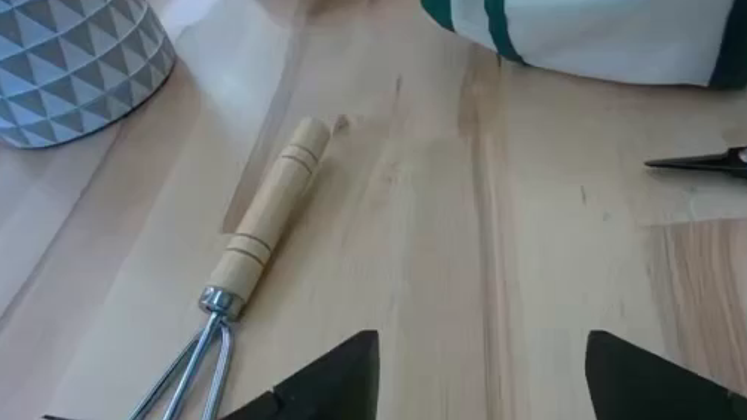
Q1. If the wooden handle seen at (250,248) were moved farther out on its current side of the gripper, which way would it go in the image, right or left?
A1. left

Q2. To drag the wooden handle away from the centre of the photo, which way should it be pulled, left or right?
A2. left

